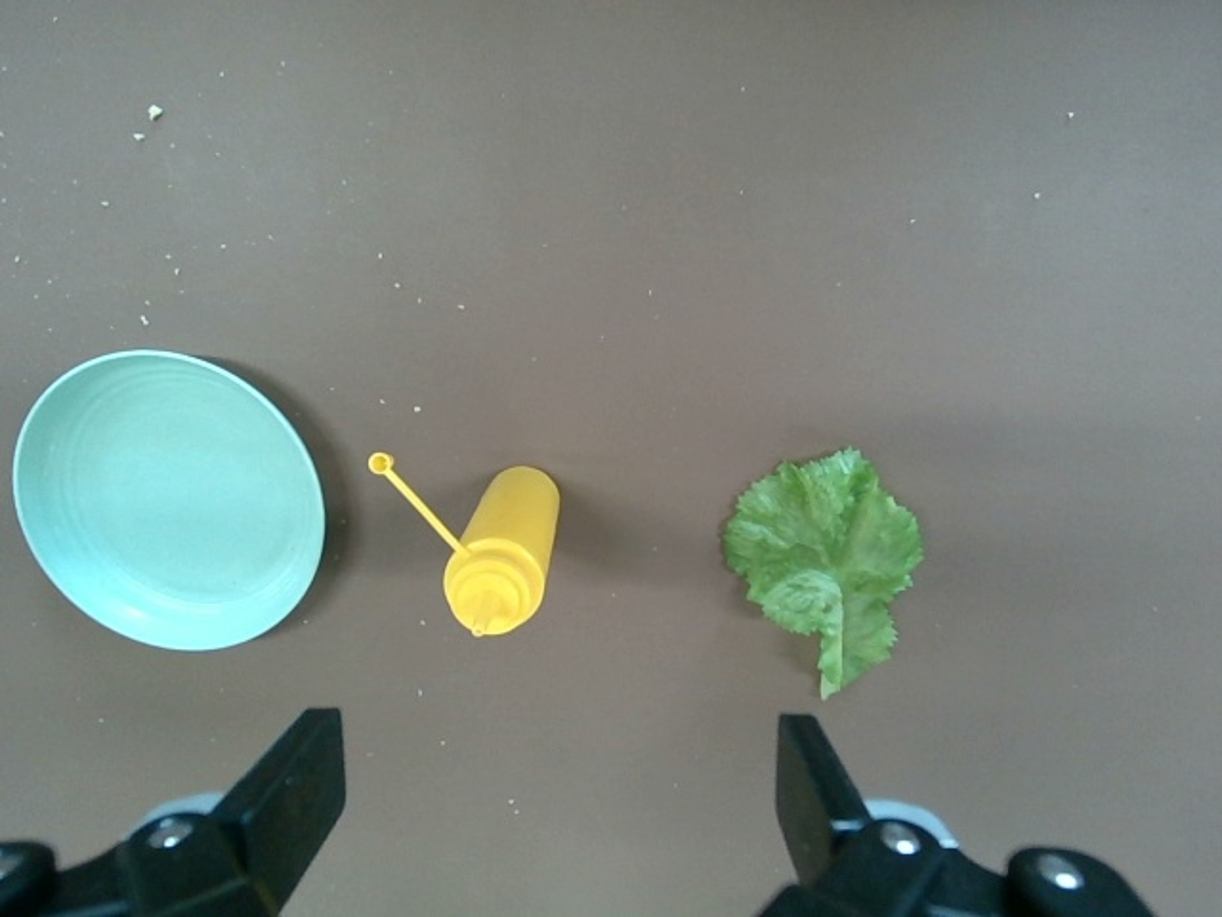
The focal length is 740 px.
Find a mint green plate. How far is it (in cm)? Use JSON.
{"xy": [167, 491], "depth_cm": 48.6}
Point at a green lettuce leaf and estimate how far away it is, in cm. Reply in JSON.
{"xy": [821, 543], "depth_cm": 47.4}
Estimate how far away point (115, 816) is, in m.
0.556
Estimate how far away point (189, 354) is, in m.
0.469
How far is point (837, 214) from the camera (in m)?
0.439
